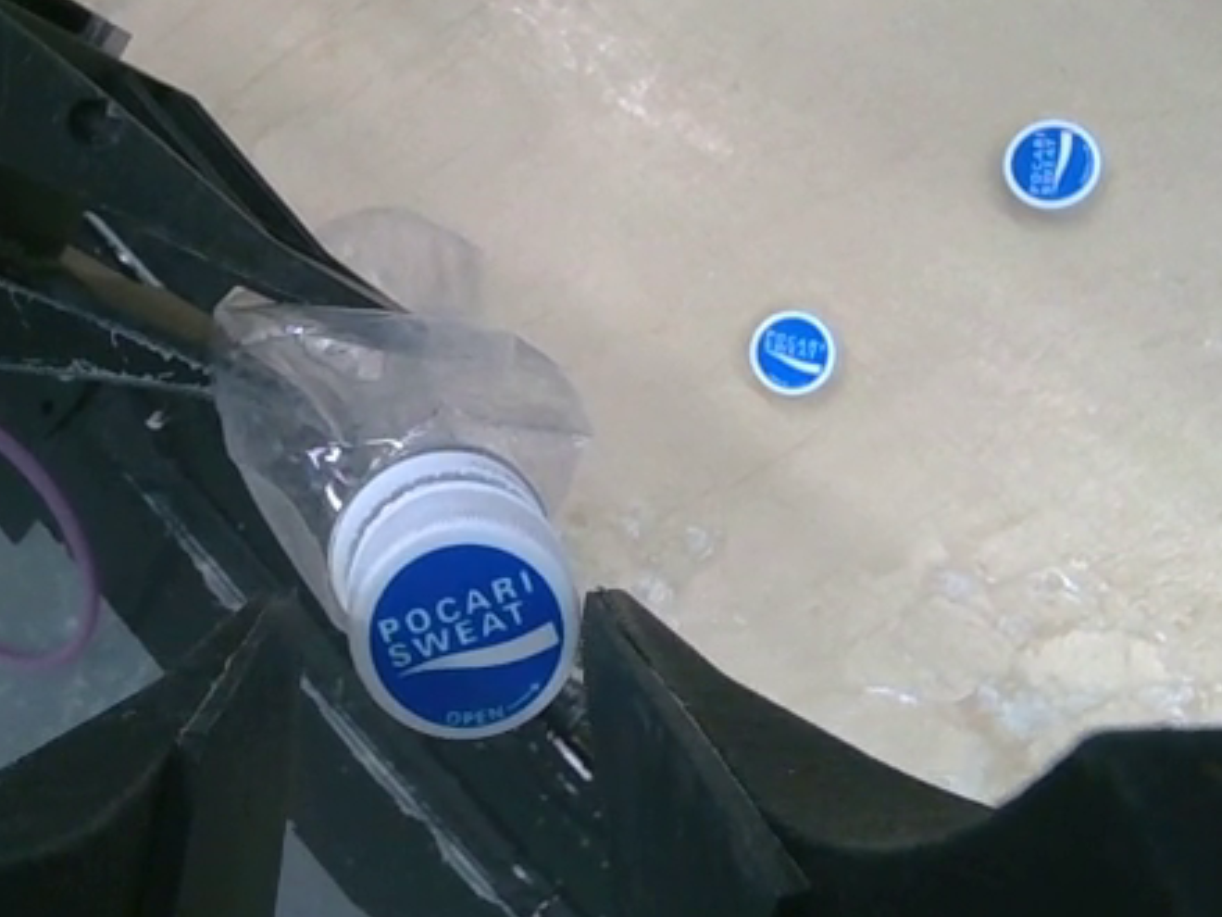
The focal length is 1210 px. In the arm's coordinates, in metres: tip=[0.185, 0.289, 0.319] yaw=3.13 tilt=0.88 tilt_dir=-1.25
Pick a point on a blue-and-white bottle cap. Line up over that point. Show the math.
Blue-and-white bottle cap: pixel (1056, 154)
Where the gripper would land: (449, 617)
Error right in the image ≈ 0.101 m
Error up in the image ≈ 0.109 m
Image right, in the arm's axes = (cos(yaw), sin(yaw)) = (cos(3.13), sin(3.13)) = (-1.000, 0.012)
Image up, in the arm's axes = (-sin(yaw), cos(yaw)) = (-0.012, -1.000)
Move = error right × image right + error up × image up = 0.101 × (-1.000, 0.012) + 0.109 × (-0.012, -1.000) = (-0.102, -0.108) m
Goal = tip + move = (0.185, 0.289) + (-0.102, -0.108) = (0.083, 0.181) m
Length of the move = √((-0.102)² + (-0.108)²) = 0.149 m
Already lined up (within 0.02 m)? 0.149 ≥ 0.02, so no
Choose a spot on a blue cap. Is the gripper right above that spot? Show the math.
Blue cap: pixel (795, 351)
Where the gripper would land: (449, 617)
Error right in the image ≈ 0.015 m
Error up in the image ≈ 0.047 m
Image right, in the arm's axes = (cos(yaw), sin(yaw)) = (cos(3.13), sin(3.13)) = (-1.000, 0.012)
Image up, in the arm's axes = (-sin(yaw), cos(yaw)) = (-0.012, -1.000)
Move = error right × image right + error up × image up = 0.015 × (-1.000, 0.012) + 0.047 × (-0.012, -1.000) = (-0.016, -0.047) m
Goal = tip + move = (0.185, 0.289) + (-0.016, -0.047) = (0.169, 0.242) m
Length of the move = √((-0.016)² + (-0.047)²) = 0.050 m
Lined up (within 0.02 m)? 0.050 ≥ 0.02, so no
